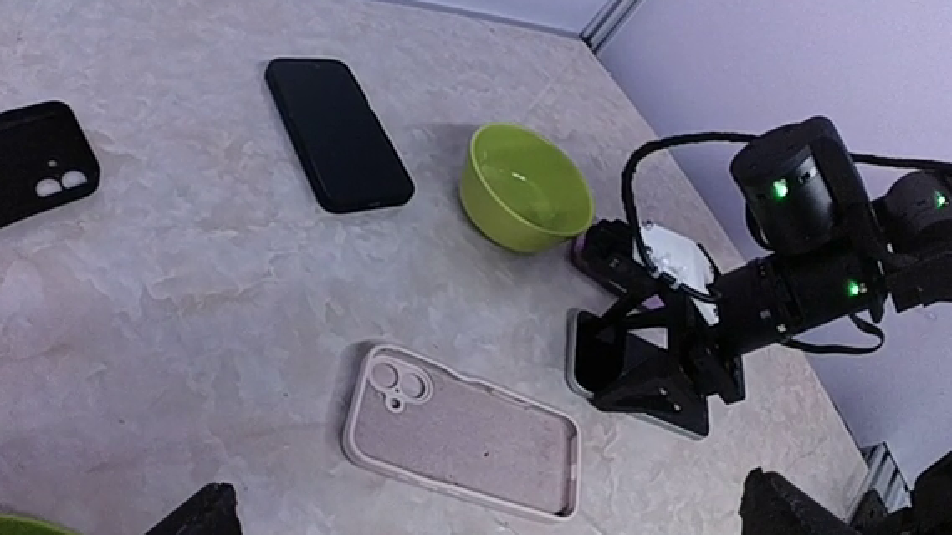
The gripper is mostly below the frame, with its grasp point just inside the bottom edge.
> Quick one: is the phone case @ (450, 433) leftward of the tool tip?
Yep.
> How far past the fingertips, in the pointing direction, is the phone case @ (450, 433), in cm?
18 cm.
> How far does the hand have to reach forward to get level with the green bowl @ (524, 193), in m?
0.39 m.
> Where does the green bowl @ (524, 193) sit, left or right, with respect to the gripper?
Right.
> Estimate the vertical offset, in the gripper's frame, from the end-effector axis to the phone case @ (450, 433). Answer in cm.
Down by 17 cm.
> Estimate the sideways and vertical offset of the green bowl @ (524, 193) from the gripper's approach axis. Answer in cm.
Right by 3 cm, then down by 10 cm.
